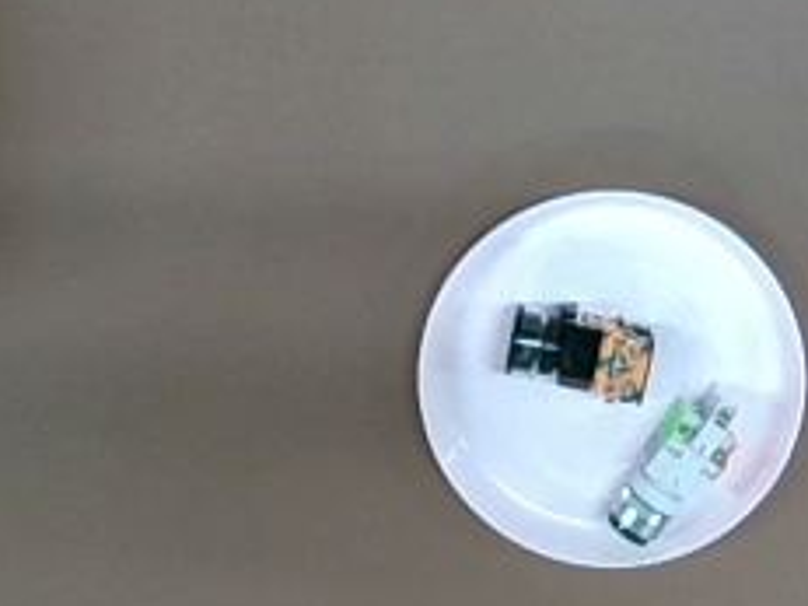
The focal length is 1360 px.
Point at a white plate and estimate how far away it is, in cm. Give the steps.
Pixel: (533, 450)
Edge pixels: (417, 380), (802, 380)
Apparent size = 802 − 417 = 385 px
Physical size ≈ 18.5 cm
Distance = focal length × physical size / apparent size = 1360 × 18.5 / 385 = 65.4 cm
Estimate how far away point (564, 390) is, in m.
0.66
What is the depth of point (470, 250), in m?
0.66
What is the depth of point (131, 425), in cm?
67.5
